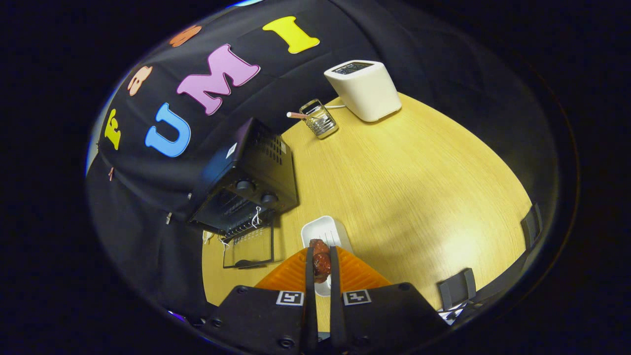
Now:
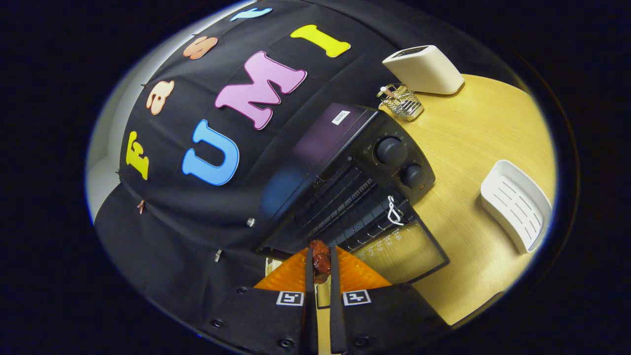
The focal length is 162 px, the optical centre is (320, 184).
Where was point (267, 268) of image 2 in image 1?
[203, 233]
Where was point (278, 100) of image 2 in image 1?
[228, 92]
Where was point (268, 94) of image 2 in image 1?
[221, 85]
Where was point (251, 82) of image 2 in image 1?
[209, 73]
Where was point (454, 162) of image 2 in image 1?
[320, 192]
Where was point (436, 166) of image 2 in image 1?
[307, 189]
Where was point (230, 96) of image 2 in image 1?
[190, 85]
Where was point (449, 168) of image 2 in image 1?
[314, 195]
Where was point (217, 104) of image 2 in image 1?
[178, 91]
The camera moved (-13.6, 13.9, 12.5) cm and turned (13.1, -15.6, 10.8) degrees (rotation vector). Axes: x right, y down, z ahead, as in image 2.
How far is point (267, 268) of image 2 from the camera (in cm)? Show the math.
Match in image 1: (203, 233)
Lens distortion: too large to triangulate
Depth ~ 59.1 cm
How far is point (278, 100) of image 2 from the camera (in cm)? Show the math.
Match in image 1: (228, 92)
Lens distortion: too large to triangulate
Depth ~ 60.2 cm
